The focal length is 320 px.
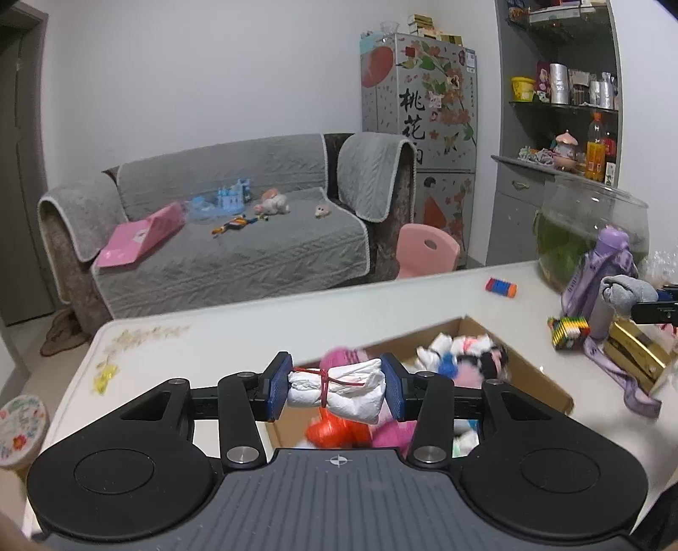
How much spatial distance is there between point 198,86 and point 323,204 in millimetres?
988

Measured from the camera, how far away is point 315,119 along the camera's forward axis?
1629 mm

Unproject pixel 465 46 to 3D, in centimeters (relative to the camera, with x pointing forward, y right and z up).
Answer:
(126.0, 69.5, 133.2)

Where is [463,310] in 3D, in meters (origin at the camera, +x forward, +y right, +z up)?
(0.563, 0.234, -0.040)

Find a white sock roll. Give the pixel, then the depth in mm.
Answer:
[339, 392], 138 mm

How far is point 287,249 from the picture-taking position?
118.9 centimetres

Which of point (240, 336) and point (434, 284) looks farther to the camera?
point (434, 284)

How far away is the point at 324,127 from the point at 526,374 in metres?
1.706

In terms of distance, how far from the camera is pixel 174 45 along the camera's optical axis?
3.848ft

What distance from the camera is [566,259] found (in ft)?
1.839

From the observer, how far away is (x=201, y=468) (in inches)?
1.99

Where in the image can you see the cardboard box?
(538, 377)

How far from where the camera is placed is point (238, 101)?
4.777 ft

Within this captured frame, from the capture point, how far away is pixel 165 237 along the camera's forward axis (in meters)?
1.166

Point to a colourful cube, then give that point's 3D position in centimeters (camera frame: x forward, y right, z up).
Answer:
(570, 331), at (40.3, 36.7, -6.6)

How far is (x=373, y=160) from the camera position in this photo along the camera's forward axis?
1181 millimetres

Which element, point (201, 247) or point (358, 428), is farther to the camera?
point (201, 247)

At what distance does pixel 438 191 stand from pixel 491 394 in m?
1.585

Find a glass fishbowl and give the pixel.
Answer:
(593, 229)

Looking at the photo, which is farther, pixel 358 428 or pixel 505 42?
pixel 505 42

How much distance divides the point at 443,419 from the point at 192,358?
465 millimetres

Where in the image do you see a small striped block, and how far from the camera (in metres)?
[501,287], 0.612 metres

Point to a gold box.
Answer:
(635, 352)
